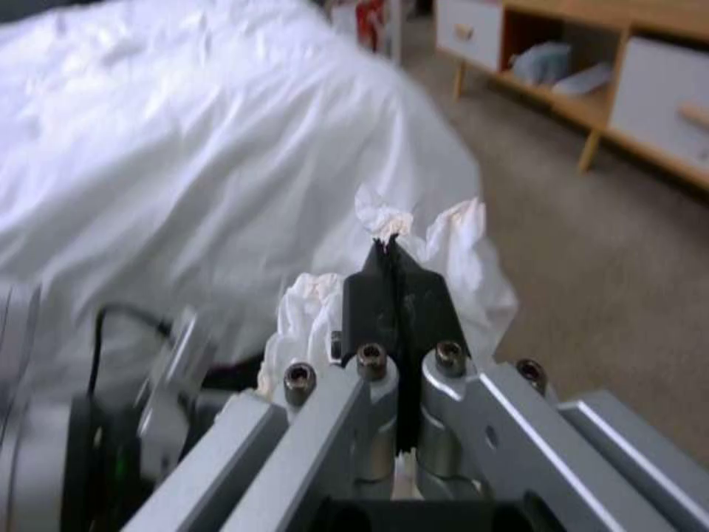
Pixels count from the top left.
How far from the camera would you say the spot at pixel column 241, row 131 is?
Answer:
0.351 m
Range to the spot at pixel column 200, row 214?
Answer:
0.347 m
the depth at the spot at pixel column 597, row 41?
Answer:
1.196 m
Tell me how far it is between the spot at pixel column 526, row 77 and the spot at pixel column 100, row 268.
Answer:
1.387 m
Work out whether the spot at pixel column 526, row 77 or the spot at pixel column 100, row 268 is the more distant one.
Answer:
the spot at pixel column 526, row 77
